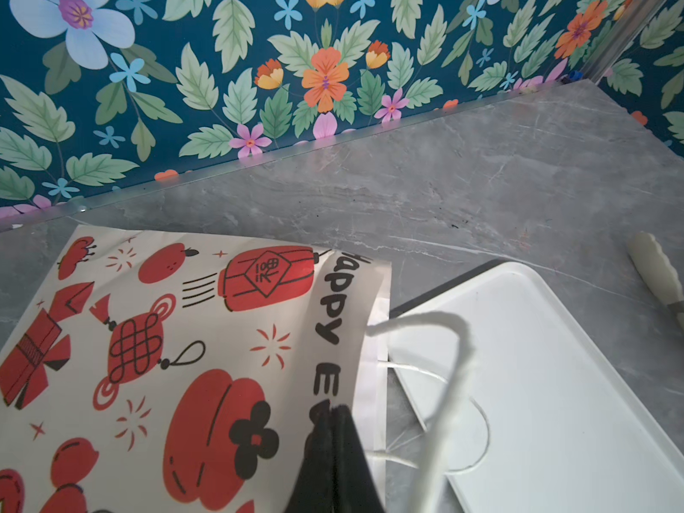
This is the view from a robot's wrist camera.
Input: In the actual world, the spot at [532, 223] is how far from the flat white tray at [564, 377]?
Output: Approximately 0.198 m.
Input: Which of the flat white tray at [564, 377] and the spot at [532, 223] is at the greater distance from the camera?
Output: That's the spot at [532, 223].
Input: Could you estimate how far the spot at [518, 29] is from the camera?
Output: I'd say 0.477 m.
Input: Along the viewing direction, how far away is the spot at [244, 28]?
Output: The spot at [244, 28] sits about 0.326 m away.
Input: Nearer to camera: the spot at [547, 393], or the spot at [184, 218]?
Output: Closer: the spot at [547, 393]
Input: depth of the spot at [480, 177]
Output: That's 0.449 m.
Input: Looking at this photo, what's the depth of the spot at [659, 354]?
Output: It's roughly 0.340 m from the lens.
